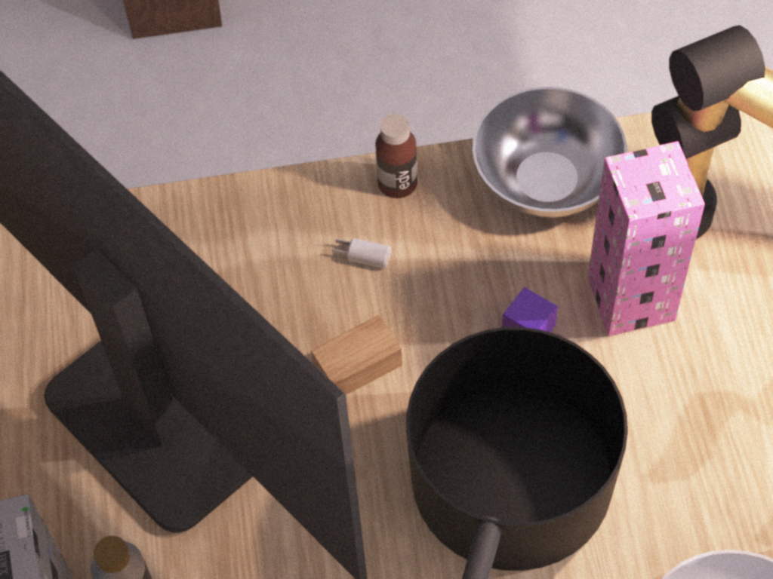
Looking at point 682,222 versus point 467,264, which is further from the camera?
point 467,264

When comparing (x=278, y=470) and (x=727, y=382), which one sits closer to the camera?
(x=278, y=470)

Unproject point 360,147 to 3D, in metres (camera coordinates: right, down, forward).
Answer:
(-0.046, -0.252, 2.820)

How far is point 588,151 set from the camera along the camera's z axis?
67.48 inches

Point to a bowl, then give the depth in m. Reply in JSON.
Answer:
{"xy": [546, 150], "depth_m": 1.727}

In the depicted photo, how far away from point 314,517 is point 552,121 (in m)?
0.57

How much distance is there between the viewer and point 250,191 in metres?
1.72

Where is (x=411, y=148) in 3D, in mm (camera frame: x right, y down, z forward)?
(25, -145, 1647)

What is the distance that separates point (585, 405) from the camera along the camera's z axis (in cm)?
154.1

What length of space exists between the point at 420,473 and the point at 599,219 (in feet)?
1.03

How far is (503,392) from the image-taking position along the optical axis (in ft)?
5.17

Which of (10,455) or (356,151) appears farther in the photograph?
(356,151)

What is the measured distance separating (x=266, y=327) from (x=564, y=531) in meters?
0.42

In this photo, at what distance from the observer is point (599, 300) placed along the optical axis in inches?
63.55

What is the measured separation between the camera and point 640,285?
153.5 cm

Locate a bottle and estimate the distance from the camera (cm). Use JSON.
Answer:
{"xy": [118, 560], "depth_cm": 139.3}

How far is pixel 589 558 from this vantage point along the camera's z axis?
148.9 cm

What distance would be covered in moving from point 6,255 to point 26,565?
470mm

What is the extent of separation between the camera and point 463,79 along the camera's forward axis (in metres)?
2.89
